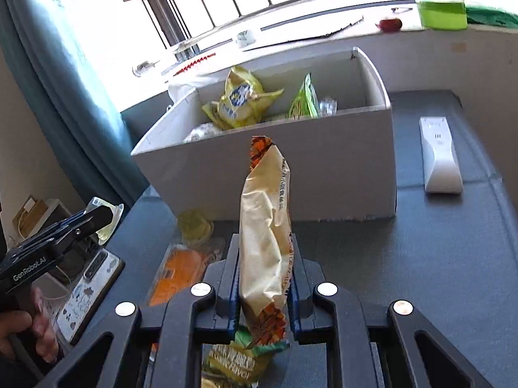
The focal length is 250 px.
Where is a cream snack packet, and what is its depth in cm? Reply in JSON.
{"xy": [266, 249], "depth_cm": 7.8}
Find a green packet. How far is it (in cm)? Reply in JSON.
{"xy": [305, 103], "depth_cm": 27.5}
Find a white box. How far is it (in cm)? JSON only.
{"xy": [341, 160], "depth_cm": 19.8}
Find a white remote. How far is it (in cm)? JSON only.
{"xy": [442, 173], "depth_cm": 20.7}
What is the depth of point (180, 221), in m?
0.308
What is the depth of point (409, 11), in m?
0.482
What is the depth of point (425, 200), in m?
0.219
